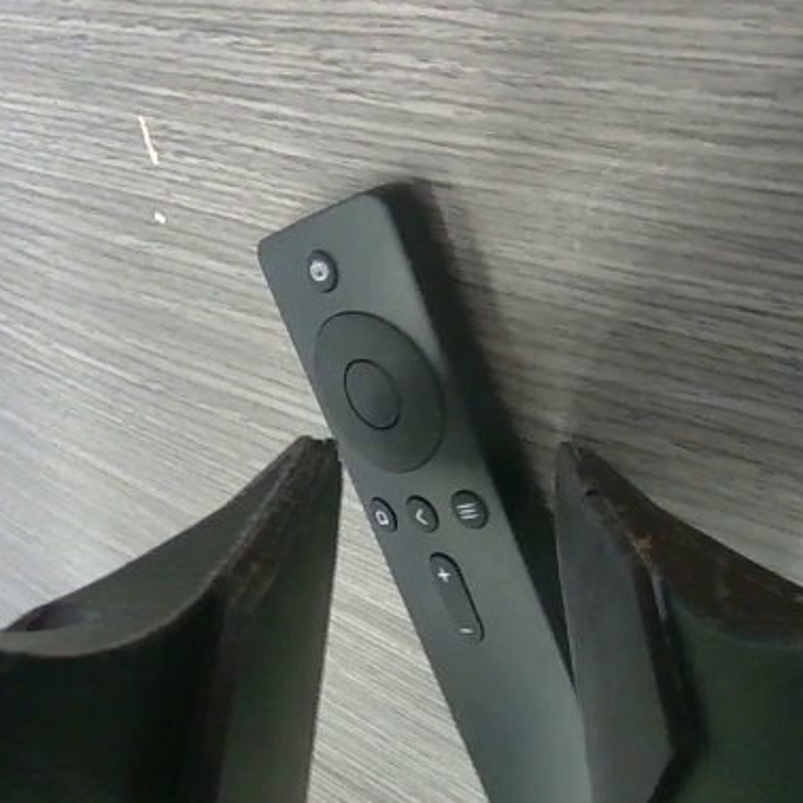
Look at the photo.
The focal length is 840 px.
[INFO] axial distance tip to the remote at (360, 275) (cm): 2.5
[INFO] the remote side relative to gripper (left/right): left
